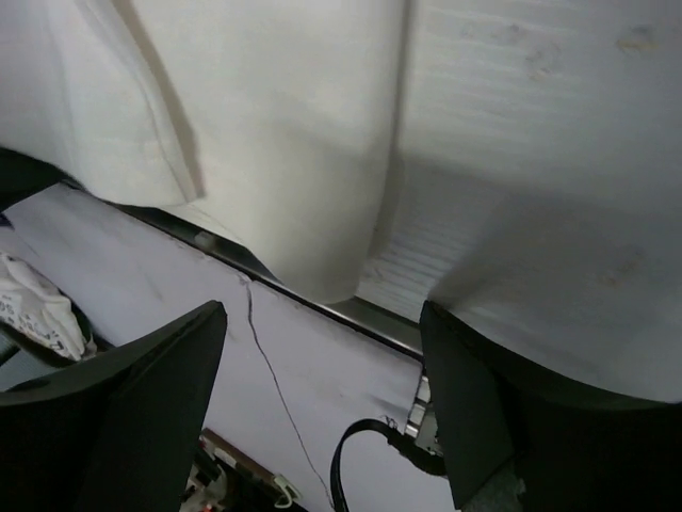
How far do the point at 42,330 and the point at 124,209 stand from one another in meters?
0.533

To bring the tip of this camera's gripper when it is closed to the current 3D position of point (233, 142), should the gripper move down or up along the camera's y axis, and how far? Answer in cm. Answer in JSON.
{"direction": "up", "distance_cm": 5.5}

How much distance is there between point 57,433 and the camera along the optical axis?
0.060m

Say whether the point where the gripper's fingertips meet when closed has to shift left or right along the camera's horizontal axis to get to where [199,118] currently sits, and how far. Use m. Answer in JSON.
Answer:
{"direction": "left", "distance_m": 0.039}

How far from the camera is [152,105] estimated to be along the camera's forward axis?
13.1 centimetres

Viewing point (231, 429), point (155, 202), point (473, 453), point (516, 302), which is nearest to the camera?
point (473, 453)

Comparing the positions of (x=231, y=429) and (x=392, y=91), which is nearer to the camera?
(x=392, y=91)

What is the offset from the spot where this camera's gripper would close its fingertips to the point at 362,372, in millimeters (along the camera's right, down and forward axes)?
(17, 37, 55)

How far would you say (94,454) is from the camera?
70 millimetres

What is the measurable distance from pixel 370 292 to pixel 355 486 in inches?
12.53

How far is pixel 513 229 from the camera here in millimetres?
105

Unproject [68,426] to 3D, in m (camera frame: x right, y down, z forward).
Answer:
(-0.041, 0.025, 0.063)

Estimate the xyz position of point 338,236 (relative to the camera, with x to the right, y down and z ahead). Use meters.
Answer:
(-0.001, -0.009, 0.139)

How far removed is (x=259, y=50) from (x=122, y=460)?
98 millimetres

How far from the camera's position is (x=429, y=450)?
8.60 inches

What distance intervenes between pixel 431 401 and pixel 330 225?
0.340 feet

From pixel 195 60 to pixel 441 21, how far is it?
0.072m

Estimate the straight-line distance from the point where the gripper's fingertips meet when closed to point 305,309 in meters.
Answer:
0.042

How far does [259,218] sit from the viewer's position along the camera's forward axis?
15.1 centimetres

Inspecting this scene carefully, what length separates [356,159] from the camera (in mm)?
115

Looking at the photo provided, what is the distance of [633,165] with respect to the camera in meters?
0.080

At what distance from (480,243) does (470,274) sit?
1.3 centimetres

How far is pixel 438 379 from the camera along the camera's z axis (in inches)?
4.92

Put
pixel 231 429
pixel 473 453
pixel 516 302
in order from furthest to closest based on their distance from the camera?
pixel 231 429 > pixel 516 302 > pixel 473 453

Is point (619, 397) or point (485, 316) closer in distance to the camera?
point (619, 397)

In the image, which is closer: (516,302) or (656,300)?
(656,300)

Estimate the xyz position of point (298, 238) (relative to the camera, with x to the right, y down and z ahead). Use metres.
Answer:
(-0.015, -0.008, 0.148)
